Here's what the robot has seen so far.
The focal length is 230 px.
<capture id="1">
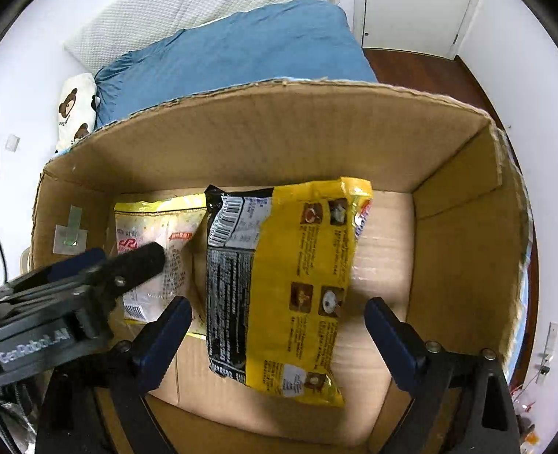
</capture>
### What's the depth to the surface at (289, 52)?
around 707mm

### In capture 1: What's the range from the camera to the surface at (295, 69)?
around 684mm

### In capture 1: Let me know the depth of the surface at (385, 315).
around 89mm

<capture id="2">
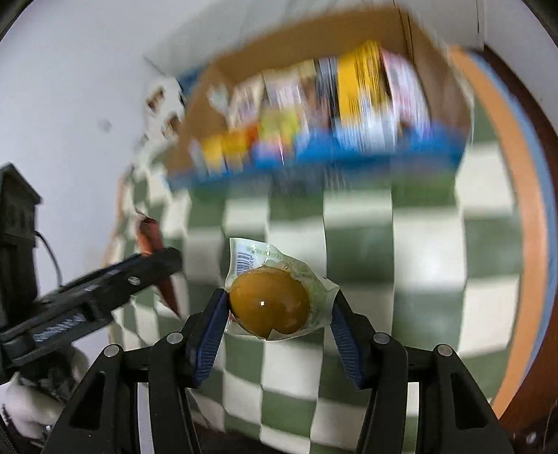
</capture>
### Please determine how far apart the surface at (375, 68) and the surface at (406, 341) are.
around 346mm

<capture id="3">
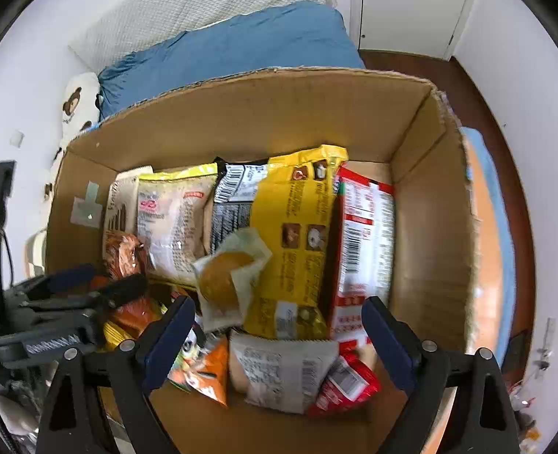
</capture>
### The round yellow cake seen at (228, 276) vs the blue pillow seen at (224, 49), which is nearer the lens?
the round yellow cake

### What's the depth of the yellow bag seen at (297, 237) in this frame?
around 163mm

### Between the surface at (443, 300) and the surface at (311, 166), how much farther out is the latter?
around 79mm

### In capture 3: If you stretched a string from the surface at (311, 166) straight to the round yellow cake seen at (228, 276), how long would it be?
around 107mm

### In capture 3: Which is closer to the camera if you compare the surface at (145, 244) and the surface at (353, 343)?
the surface at (353, 343)

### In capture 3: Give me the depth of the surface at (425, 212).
around 130mm

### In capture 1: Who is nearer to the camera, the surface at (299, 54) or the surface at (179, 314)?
the surface at (179, 314)

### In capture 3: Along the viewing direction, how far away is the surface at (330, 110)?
around 134mm

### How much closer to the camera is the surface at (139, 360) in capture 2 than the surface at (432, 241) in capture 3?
57mm

